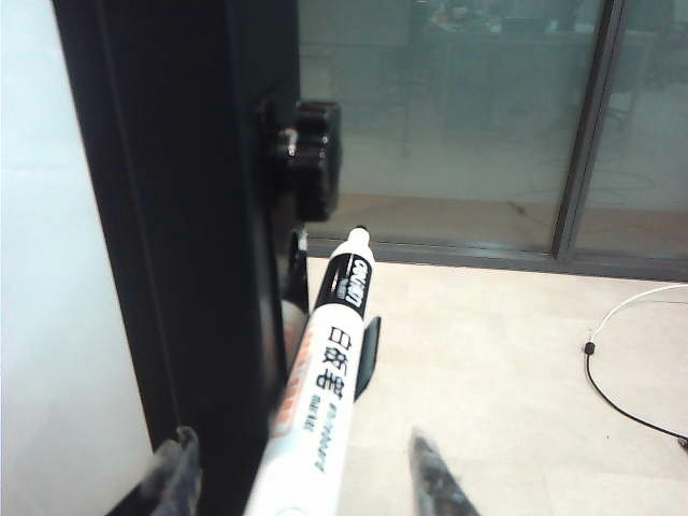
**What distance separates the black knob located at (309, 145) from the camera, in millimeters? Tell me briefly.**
In camera coordinates, the black knob located at (309, 145) has a depth of 79 millimeters.

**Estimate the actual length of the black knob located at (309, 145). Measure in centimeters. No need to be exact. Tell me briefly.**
The actual length of the black knob located at (309, 145) is close to 2 centimeters.

